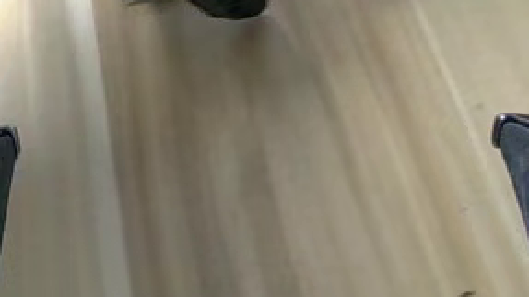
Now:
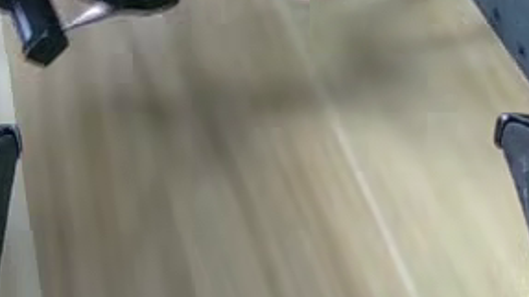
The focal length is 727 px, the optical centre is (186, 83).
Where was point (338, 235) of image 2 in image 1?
[417, 125]
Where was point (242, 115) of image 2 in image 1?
[322, 1]
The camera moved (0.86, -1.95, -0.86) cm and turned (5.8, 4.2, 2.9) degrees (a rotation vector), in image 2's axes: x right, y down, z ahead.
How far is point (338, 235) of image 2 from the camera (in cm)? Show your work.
Same point in image 1: (417, 125)
Lens distortion: small
With the camera's turn undone = (417, 125) rotated by (-5.8, -4.2, -2.9) degrees = (365, 188)
Shift in y = 188 - 235 = -47 px
Pixels from centre = 188 - 83 = 105 px
Depth = (focal length * move down - pixels from centre * move ahead) / shift = (727 * (-1.95) - 105 * (-0.86)) / (-47) = (-1417.65 - (-90.3)) / (-47) = -1327.35 / (-47) = 28.2 cm
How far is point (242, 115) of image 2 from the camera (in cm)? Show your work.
Same point in image 1: (322, 1)
Lens distortion: small
With the camera's turn undone = (322, 1) rotated by (-5.8, -4.2, -2.9) degrees = (264, 70)
Shift in y = 70 - 115 = -45 px
Pixels from centre = 70 - 83 = -13 px
Depth = (focal length * move down - pixels from centre * move ahead) / shift = (727 * (-1.95) - (-13) * (-0.86)) / (-45) = (-1417.65 - 11.18) / (-45) = -1428.83 / (-45) = 31.8 cm
